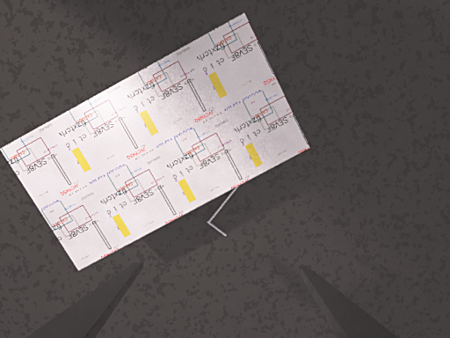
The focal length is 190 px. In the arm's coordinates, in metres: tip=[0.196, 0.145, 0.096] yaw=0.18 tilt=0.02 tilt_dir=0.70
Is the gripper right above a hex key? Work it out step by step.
Hex key: at (218, 209)
Where the gripper would land: (221, 199)
Error right in the picture: about -0.003 m
Error up in the picture: about -0.014 m
Picture right, in the arm's axes = (cos(yaw), sin(yaw)) = (cos(0.18), sin(0.18)) = (0.984, 0.179)
Picture up, in the arm's axes = (-sin(yaw), cos(yaw)) = (-0.179, 0.984)
Move = error right * picture right + error up * picture up = -0.003 * (0.984, 0.179) + (-0.014) * (-0.179, 0.984) = (0.000, -0.014) m
New position = tip + move = (0.196, 0.145) + (0.000, -0.014) = (0.196, 0.131) m
Distance to move = sqrt(0.000^2 + (-0.014)^2) = 0.014 m
Lined up (within 0.02 m)? 0.014 < 0.02, so yes
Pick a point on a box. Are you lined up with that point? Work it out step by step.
Box: at (158, 143)
Where the gripper would land: (221, 199)
Error right in the picture: about -0.052 m
Error up in the picture: about 0.066 m
Picture right, in the arm's axes = (cos(yaw), sin(yaw)) = (cos(0.18), sin(0.18)) = (0.984, 0.179)
Picture up, in the arm's axes = (-sin(yaw), cos(yaw)) = (-0.179, 0.984)
Move = error right * picture right + error up * picture up = -0.052 * (0.984, 0.179) + 0.066 * (-0.179, 0.984) = (-0.063, 0.056) m
New position = tip + move = (0.196, 0.145) + (-0.063, 0.056) = (0.133, 0.201) m
Distance to move = sqrt((-0.063)^2 + 0.056^2) = 0.084 m
Lined up (within 0.02 m)? 0.084 >= 0.02, so no
